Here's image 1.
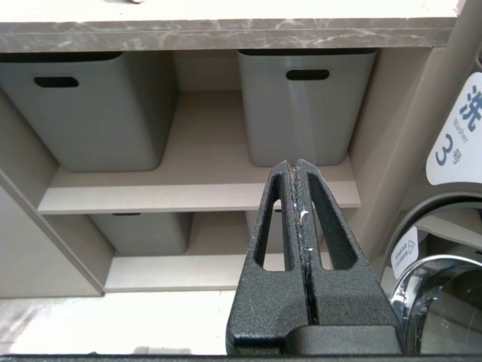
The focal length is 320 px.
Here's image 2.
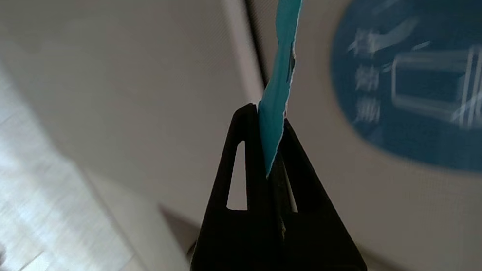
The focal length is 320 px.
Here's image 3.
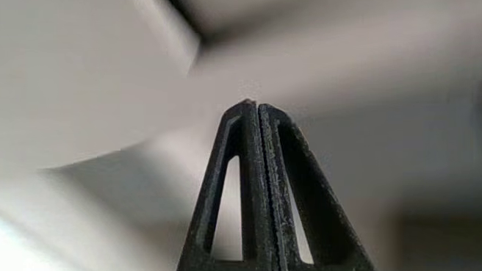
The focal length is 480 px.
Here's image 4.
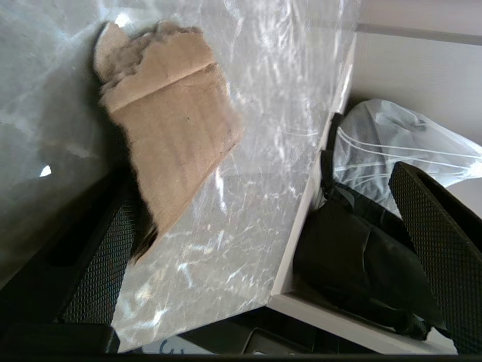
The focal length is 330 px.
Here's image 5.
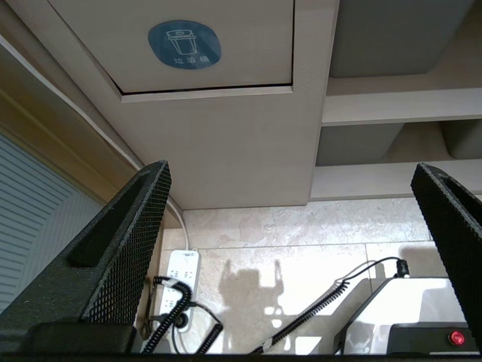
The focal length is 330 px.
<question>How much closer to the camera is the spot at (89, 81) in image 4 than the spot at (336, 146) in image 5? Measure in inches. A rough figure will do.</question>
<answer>32 inches</answer>
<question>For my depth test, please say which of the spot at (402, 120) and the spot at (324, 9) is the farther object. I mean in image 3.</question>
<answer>the spot at (402, 120)</answer>
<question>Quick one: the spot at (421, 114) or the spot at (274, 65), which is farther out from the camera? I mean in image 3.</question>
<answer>the spot at (421, 114)</answer>
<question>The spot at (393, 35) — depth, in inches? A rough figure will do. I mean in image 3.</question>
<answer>10 inches</answer>
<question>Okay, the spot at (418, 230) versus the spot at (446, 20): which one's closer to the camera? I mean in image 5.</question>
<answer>the spot at (446, 20)</answer>
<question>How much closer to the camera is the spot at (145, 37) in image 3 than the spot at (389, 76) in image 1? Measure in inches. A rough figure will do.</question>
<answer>8 inches</answer>
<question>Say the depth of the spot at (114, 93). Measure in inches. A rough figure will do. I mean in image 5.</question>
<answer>21 inches</answer>
